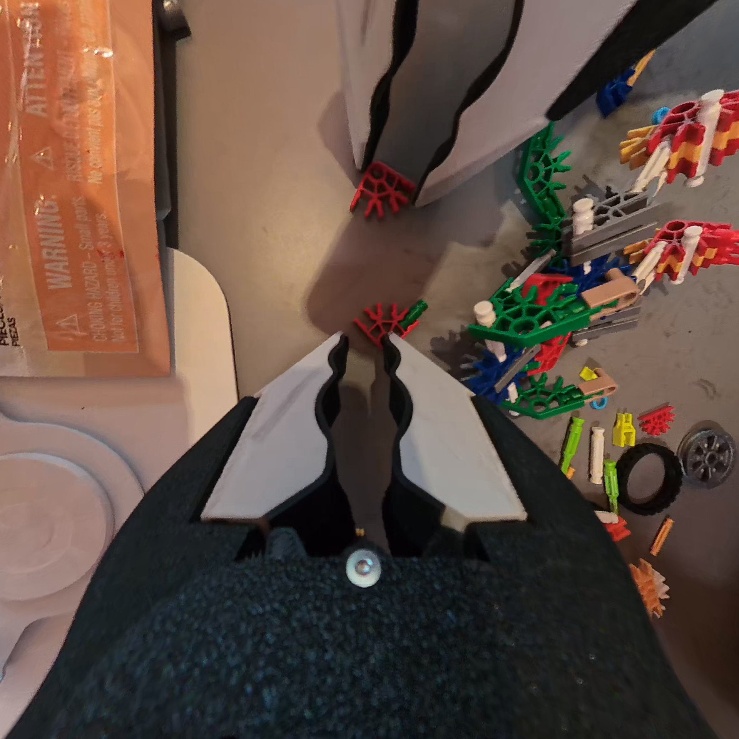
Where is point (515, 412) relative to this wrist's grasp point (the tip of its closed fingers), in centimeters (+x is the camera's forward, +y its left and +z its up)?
(1.7, -7.9, -3.9)

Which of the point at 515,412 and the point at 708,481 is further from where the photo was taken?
the point at 708,481

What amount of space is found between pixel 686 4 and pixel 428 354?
0.12 m

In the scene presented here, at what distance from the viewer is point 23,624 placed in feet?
0.43

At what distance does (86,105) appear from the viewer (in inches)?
4.33

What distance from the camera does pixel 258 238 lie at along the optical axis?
143 millimetres

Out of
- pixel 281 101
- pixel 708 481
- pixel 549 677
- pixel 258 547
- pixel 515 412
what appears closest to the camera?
pixel 549 677

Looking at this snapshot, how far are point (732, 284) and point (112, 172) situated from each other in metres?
0.33

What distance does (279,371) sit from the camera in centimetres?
15.0

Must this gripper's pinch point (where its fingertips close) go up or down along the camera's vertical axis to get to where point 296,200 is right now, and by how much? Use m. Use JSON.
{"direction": "up", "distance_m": 0.063}

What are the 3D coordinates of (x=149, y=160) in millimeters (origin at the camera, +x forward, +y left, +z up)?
(116, 82, 78)

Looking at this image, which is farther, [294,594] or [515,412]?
[515,412]

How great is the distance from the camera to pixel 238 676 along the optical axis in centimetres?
4.0

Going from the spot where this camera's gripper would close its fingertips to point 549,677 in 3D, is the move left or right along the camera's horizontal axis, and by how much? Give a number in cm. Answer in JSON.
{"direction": "right", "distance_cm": 2.3}

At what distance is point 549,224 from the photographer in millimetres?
158

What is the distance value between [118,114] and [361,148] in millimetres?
89

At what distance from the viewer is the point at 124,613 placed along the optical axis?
0.161 ft

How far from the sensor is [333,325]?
0.15m

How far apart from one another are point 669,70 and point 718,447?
22.7 cm

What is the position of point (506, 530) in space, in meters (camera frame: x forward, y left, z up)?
(0.061, -0.027, -0.031)

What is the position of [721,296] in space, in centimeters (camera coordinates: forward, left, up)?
(19.3, -21.9, 4.5)

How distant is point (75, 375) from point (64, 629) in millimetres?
116

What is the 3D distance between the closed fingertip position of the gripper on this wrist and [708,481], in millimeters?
238

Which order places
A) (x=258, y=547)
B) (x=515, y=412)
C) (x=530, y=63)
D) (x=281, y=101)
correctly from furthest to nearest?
(x=515, y=412), (x=281, y=101), (x=530, y=63), (x=258, y=547)

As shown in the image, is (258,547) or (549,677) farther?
(258,547)

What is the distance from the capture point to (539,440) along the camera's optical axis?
0.18 m
